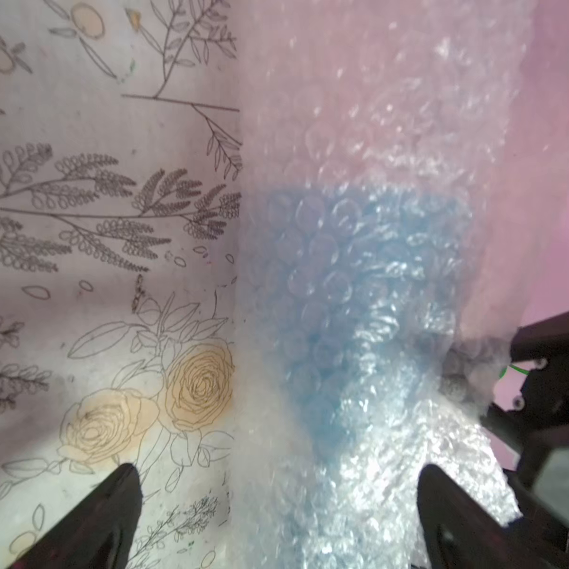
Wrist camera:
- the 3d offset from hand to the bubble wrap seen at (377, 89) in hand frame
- right by 2.4 centimetres, up by 9.5 centimetres, forward by 3.3 centimetres
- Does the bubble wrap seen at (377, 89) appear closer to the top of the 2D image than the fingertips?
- yes
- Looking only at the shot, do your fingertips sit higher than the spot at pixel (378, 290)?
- no
